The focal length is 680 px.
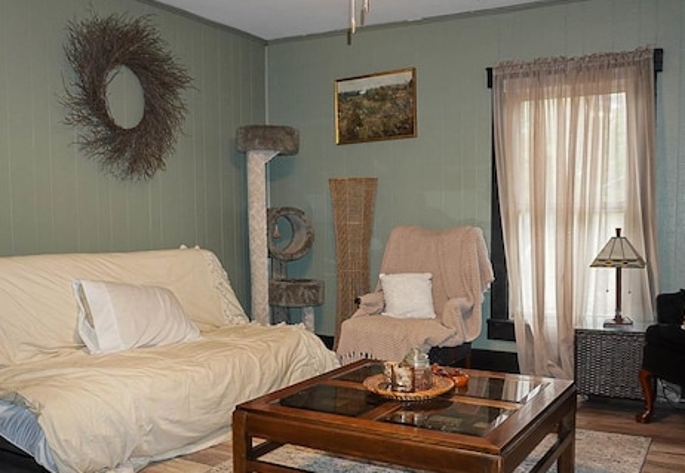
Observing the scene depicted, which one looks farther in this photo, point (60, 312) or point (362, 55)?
point (362, 55)

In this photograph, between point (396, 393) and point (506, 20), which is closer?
point (396, 393)

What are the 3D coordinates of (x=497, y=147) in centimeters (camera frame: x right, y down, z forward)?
(103, -59, 453)

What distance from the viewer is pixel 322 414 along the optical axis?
7.39ft

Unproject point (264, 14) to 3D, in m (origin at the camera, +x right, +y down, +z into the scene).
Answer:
(-0.52, -1.50, 4.73)

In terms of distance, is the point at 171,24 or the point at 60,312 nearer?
the point at 60,312

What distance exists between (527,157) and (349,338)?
65.5 inches

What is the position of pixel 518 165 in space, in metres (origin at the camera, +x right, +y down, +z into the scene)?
(1.15, -0.47, 4.48)

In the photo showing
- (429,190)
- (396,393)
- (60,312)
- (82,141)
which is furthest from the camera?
(429,190)

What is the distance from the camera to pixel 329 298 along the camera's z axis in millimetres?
5262

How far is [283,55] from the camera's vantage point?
542 cm

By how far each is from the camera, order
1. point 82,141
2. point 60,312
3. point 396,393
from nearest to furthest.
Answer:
point 396,393 → point 60,312 → point 82,141

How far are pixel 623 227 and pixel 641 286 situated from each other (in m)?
0.38

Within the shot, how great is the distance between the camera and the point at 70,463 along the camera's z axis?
252 cm

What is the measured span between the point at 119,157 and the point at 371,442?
2784 mm

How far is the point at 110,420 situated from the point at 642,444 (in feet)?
7.85

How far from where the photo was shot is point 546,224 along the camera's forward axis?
4.39 metres

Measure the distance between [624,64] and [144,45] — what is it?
292cm

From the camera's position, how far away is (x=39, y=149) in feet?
12.3

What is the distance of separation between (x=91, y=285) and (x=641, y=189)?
10.3ft

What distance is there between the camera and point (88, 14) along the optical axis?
4.03 metres

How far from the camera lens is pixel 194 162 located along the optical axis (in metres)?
4.79

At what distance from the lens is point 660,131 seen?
4.09m
